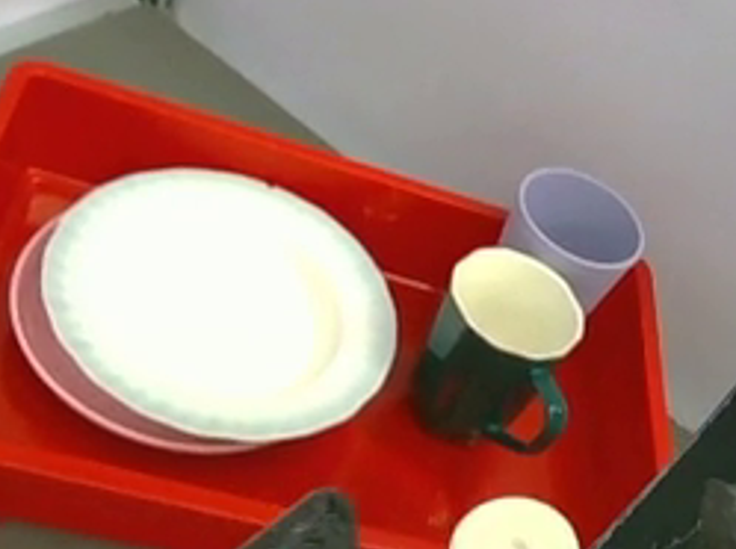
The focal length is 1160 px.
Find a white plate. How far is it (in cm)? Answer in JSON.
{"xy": [214, 299], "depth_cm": 70.0}
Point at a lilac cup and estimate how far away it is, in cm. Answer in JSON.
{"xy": [577, 231], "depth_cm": 77.1}
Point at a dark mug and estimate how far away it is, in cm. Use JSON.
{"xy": [498, 358], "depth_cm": 66.9}
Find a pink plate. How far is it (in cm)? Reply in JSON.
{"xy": [45, 349], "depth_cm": 62.7}
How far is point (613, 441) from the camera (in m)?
0.76
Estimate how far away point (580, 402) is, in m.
0.81
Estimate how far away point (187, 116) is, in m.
0.73
